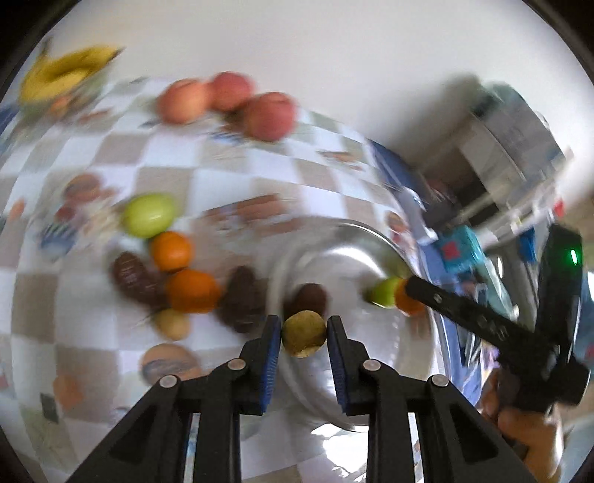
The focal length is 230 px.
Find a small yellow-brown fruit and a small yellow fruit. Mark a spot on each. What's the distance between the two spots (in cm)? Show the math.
Small yellow-brown fruit: pixel (304, 333), depth ≈ 11.2 cm
Small yellow fruit: pixel (173, 324), depth ≈ 14.2 cm
Difference across the image ≈ 9.4 cm
Depth difference = 14.2 - 11.2 = 3.0 cm
Distance = √(difference across the image² + depth difference²) = √(9.4² + 3.0²) = 9.9 cm
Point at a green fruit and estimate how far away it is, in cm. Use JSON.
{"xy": [381, 292], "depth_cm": 25.8}
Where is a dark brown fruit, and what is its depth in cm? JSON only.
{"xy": [307, 300], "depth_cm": 19.9}
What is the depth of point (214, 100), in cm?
26.1
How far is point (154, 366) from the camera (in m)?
0.14
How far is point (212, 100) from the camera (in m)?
0.26
